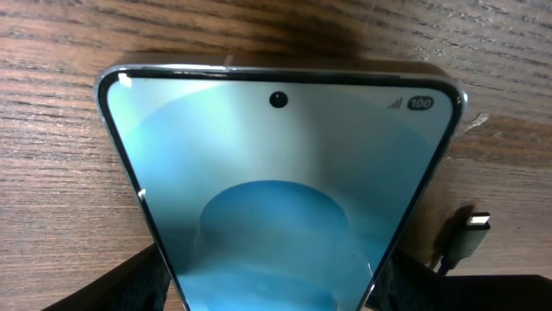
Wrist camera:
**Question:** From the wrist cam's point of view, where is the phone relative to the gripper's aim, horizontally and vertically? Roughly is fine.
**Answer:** 2 millimetres right / 47 millimetres up

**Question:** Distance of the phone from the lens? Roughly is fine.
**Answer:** About 60 millimetres

